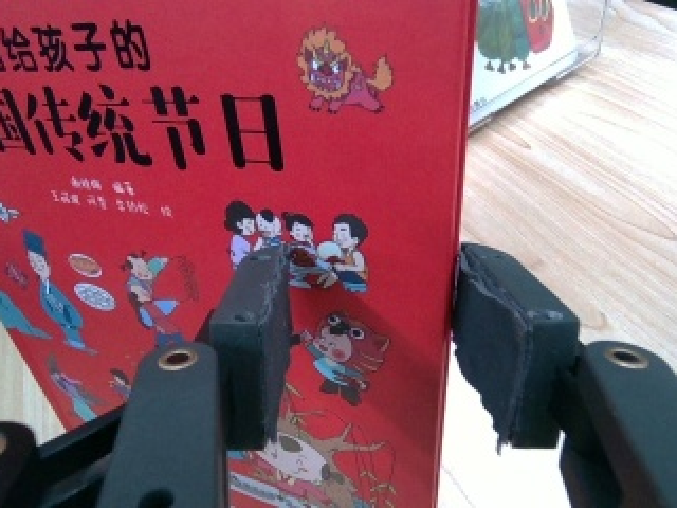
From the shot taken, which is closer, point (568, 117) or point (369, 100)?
point (369, 100)

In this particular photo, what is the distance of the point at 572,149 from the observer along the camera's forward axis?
28.2cm

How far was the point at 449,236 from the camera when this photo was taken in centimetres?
8.3

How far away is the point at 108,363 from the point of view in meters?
0.170

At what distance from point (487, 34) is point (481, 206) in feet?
0.368

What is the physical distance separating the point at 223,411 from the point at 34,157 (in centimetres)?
8.9

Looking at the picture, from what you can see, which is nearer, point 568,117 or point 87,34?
point 87,34

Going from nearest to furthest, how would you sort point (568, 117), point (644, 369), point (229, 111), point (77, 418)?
point (644, 369)
point (229, 111)
point (77, 418)
point (568, 117)

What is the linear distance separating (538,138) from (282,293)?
264 millimetres

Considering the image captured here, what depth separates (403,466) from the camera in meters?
0.125

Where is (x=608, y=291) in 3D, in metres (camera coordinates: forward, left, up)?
(0.217, -0.128, -0.018)

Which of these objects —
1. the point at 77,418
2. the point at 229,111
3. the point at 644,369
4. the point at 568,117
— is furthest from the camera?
the point at 568,117

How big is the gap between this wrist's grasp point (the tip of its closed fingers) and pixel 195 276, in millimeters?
44

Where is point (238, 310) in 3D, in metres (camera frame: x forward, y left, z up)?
(0.073, 0.016, -0.009)

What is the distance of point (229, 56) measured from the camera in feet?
0.264

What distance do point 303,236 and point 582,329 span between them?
6.60 inches

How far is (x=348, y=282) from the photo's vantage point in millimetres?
96

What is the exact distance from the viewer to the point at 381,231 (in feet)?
0.286

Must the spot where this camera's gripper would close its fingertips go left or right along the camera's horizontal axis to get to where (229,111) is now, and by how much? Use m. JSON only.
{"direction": "left", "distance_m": 0.028}

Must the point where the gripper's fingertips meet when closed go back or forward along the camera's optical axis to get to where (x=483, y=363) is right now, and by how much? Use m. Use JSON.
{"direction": "back", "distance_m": 0.029}

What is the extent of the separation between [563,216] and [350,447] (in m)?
0.185

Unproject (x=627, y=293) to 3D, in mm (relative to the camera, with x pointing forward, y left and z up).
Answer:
(215, -135, -18)

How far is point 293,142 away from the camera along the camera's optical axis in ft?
0.277

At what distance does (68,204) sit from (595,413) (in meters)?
0.125

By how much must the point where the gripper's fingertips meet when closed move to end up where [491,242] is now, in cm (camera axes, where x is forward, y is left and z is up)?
(13.7, -7.5, 1.5)

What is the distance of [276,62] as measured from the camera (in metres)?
0.078
